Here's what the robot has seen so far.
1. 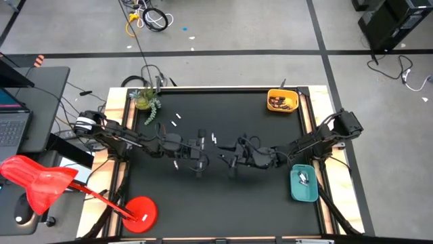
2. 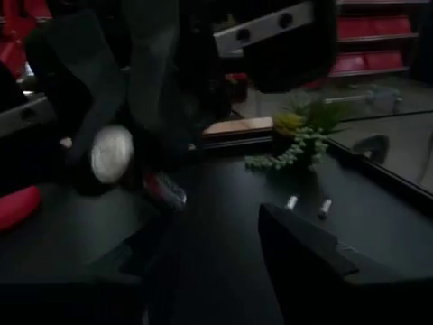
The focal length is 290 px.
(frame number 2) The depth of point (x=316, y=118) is 53.9 cm.
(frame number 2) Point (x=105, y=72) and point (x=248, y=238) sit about 31.9 cm from each other.
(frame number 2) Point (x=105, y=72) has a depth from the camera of 9.1 cm.
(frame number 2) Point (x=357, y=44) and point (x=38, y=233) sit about 346.2 cm from each other.
